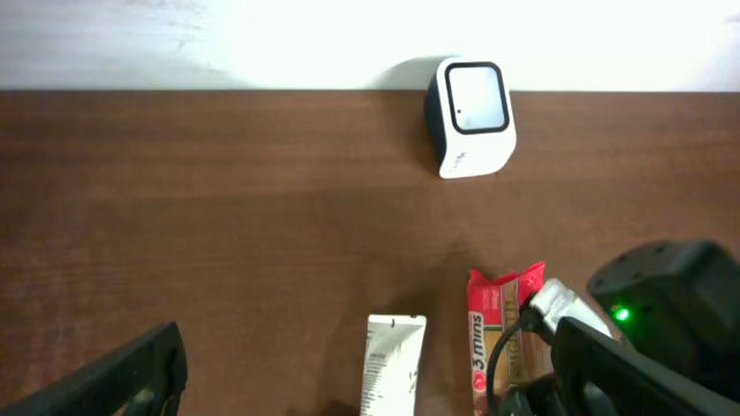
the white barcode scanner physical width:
10 cm
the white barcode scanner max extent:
15 cm
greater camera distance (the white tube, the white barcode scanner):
The white barcode scanner
